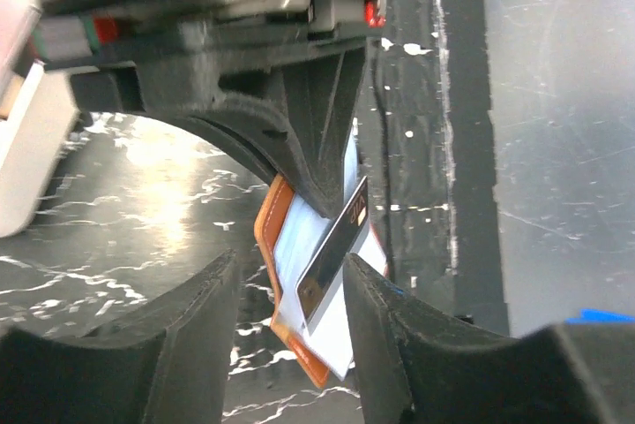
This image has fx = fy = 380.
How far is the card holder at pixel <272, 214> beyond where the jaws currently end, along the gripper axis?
approximately 0.014 m
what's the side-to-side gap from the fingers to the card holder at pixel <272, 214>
left by 0.006 m
